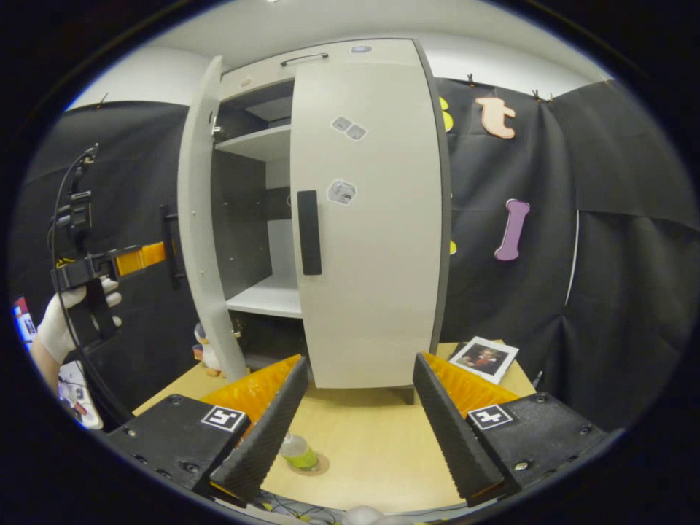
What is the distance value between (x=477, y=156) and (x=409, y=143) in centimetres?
64.9

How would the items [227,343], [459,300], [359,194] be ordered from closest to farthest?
[359,194]
[227,343]
[459,300]

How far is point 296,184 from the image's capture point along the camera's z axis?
35.2cm

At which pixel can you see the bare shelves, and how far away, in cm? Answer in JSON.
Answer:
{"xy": [262, 295], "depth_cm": 58.8}

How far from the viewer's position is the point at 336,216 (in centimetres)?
36.9

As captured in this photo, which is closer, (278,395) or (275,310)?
(278,395)

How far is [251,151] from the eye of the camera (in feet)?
1.708

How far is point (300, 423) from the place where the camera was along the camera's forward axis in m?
0.450

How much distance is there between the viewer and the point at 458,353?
61.0cm

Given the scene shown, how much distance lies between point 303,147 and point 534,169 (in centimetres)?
96.3

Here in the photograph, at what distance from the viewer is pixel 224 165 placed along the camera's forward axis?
0.481m

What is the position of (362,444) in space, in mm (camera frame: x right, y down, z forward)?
(26, 469, 374)

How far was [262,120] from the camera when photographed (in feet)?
1.965

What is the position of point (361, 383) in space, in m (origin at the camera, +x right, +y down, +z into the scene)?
(0.024, 0.307, 0.460)

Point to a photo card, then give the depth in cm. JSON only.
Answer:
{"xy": [486, 359], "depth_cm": 55.2}

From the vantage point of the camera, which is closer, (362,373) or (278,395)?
(278,395)

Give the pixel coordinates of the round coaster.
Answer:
[317, 464]

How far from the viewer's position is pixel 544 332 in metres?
0.828

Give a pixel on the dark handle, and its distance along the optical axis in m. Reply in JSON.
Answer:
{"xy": [308, 232], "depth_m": 0.357}

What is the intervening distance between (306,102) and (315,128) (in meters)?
0.070
